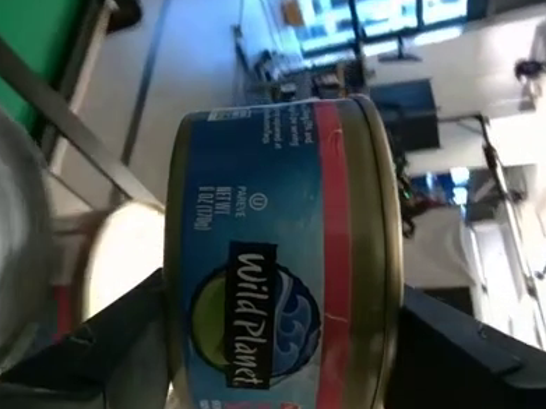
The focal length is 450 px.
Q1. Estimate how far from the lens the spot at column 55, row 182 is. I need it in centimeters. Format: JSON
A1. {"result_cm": 19}

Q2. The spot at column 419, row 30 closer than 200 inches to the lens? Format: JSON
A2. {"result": true}

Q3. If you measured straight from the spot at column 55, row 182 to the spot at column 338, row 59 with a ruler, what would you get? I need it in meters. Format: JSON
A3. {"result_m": 4.47}

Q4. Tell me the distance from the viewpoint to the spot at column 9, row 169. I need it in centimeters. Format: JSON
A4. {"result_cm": 13}

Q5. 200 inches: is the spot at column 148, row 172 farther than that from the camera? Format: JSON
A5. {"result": false}

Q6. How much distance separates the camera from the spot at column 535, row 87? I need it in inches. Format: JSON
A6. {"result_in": 167}

